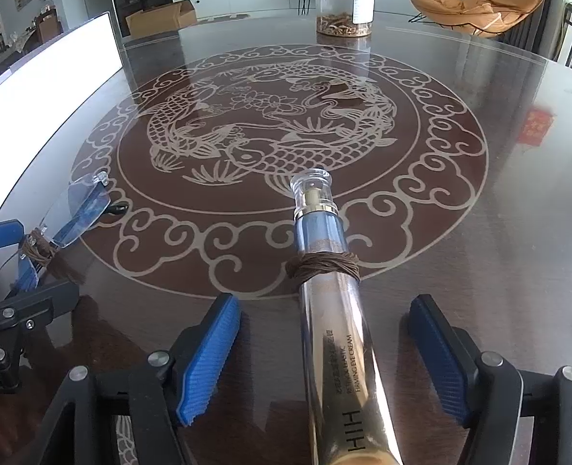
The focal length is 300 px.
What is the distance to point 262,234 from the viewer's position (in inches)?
6.12

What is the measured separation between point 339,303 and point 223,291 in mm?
61

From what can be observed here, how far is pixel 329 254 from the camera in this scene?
0.371 ft

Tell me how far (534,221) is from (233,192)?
0.191m

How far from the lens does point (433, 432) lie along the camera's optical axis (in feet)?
0.289

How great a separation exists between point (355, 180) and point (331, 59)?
204 millimetres

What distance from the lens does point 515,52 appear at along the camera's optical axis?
34.5 cm

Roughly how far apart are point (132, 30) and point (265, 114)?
3205 mm

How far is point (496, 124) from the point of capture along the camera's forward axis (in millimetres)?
202

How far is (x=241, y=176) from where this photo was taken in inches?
7.23

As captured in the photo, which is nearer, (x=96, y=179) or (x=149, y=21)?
(x=96, y=179)

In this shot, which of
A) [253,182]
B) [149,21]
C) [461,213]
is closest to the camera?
[461,213]

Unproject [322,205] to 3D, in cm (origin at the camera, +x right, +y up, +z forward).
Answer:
(1.6, 1.2, 13.1)

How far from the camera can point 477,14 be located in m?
1.075

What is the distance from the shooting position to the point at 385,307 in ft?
0.408

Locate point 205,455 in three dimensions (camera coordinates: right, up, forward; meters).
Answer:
(-0.035, -0.089, 0.093)

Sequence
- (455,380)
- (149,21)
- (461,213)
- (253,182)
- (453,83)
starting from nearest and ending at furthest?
(455,380), (461,213), (253,182), (453,83), (149,21)

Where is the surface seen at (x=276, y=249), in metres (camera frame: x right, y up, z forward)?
(-0.005, -0.008, 0.149)

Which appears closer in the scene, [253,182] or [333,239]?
[333,239]

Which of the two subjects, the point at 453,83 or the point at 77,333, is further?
the point at 453,83

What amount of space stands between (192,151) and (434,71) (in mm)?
270

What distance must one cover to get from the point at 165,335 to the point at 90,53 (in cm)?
41.6

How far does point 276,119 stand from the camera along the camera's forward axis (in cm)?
22.0
